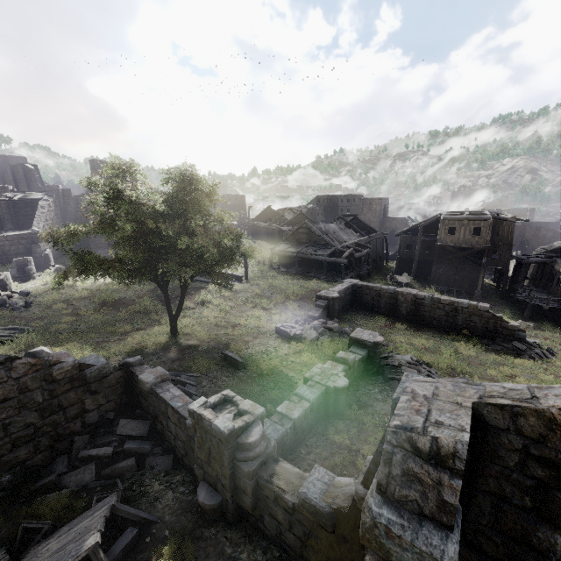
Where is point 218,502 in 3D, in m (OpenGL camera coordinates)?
(-1.46, -5.25, -6.63)

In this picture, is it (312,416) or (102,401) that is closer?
(102,401)

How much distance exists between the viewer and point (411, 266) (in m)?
41.0

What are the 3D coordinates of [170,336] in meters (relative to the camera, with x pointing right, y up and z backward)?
(-6.65, -3.36, -16.95)

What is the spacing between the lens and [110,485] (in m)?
7.83

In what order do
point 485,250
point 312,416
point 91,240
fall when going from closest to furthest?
point 312,416, point 485,250, point 91,240

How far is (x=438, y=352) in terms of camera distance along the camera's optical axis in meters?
16.4

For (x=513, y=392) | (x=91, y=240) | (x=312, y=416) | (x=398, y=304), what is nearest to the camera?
(x=513, y=392)

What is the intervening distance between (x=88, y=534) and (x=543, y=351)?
79.8 feet

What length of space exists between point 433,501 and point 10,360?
923 cm

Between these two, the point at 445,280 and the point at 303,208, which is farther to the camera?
the point at 303,208

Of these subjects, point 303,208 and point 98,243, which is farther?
point 303,208

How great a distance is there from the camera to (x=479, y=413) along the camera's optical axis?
3334mm

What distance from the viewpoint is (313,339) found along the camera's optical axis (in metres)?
17.9

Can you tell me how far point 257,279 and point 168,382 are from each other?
23479 mm

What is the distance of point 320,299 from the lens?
22.0 m

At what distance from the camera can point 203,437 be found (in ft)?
21.9

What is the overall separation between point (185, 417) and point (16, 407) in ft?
13.8

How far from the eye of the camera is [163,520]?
6.86m

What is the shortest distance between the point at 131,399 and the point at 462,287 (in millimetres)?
36634

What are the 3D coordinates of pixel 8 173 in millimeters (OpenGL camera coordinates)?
(-42330, 16564, -43625)

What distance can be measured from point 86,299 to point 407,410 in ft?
76.3

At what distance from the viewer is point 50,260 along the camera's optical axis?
1145 inches
